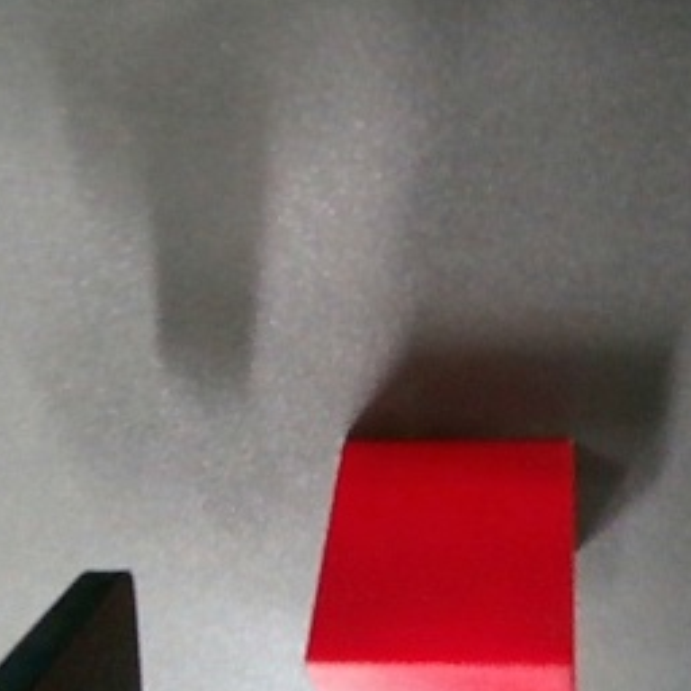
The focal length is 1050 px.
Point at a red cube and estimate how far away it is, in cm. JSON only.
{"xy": [444, 595], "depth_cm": 13.9}
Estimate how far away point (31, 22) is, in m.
0.110
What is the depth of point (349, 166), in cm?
12.1
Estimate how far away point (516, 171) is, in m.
0.120
